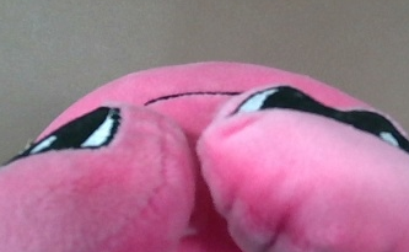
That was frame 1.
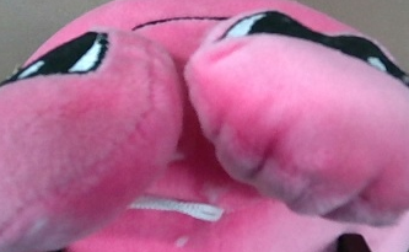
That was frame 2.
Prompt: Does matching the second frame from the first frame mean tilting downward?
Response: Yes.

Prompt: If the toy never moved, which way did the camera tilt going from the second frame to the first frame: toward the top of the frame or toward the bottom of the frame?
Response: Toward the top of the frame.

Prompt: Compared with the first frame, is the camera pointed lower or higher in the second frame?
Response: Lower.

